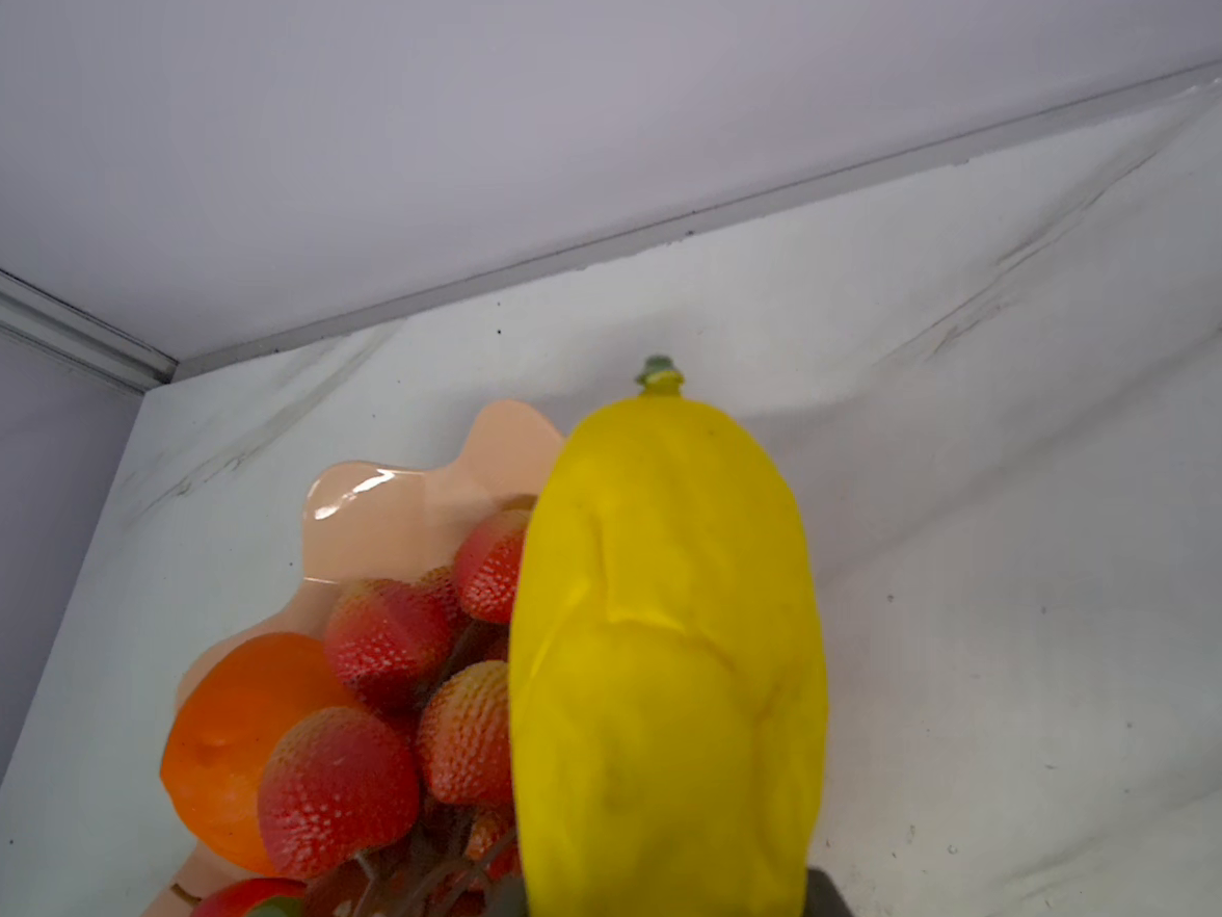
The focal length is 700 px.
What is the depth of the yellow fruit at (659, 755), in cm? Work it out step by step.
True size ~ 3.5 cm
Edges: (513, 755), (822, 755)
Size in pixels = 822 - 513 = 309 px
Depth = focal length * true size / size in pixels = 700 * 3.5 / 309 = 7.9 cm
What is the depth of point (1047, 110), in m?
0.261
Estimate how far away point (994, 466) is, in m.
0.217
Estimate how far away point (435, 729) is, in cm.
19.4
